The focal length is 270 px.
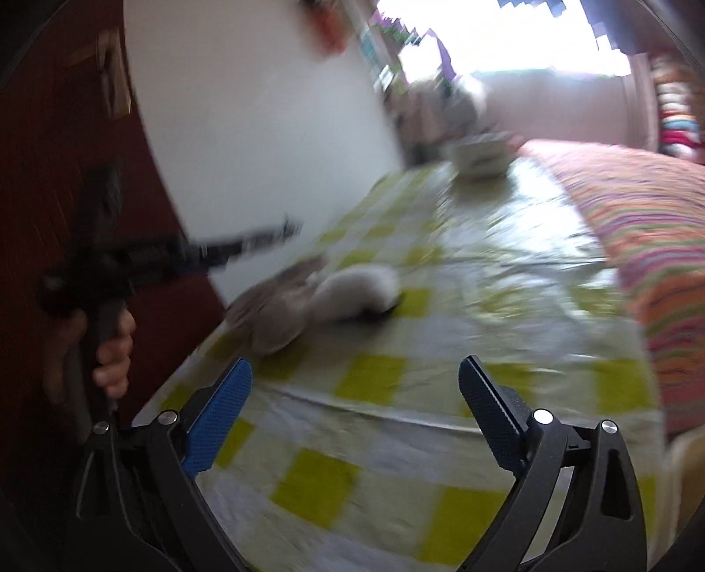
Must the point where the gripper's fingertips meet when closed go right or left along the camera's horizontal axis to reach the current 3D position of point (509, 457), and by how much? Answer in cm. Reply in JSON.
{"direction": "right", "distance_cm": 4.6}

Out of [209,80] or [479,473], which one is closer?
[479,473]

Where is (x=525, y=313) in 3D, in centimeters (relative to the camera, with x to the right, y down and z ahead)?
(16.5, 2.4, 22.3)

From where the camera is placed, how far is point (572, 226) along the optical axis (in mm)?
321

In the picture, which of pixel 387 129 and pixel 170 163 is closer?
pixel 170 163

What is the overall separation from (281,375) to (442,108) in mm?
2066

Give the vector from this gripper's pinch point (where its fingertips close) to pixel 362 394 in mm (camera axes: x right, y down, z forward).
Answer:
(6, 51, 81)

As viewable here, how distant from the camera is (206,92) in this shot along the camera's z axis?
0.494 m

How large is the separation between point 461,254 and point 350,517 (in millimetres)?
333

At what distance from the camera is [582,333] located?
0.573ft

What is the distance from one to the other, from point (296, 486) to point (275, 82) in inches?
40.03

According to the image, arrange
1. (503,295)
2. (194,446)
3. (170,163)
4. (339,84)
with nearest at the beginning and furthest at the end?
(194,446), (503,295), (170,163), (339,84)

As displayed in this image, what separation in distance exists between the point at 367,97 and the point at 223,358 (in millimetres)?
1511

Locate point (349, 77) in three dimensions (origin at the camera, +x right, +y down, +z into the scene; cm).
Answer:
(-2.5, -109.0, 108.4)

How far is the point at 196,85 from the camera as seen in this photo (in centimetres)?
46.1

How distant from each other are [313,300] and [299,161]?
703 mm

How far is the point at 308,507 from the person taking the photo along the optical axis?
0.134 m

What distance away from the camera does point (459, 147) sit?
2.028 ft

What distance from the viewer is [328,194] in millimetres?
969

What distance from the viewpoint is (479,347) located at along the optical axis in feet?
0.695

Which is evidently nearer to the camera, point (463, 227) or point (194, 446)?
point (194, 446)

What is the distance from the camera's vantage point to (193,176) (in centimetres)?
51.5

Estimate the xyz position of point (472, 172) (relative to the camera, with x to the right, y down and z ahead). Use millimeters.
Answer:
(321, -316, 643)

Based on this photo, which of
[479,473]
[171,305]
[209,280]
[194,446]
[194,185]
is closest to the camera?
[194,446]

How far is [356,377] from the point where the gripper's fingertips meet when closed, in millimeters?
107

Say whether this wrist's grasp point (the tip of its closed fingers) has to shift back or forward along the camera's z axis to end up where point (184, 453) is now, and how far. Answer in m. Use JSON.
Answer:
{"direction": "back", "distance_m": 0.072}

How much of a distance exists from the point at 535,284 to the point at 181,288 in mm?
485
